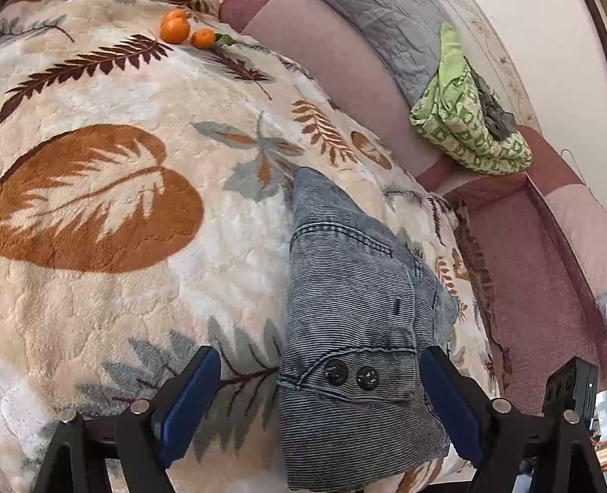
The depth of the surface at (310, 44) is 51.0 centimetres.
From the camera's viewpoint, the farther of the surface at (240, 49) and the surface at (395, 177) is the surface at (395, 177).
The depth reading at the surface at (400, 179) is 60.3 centimetres.
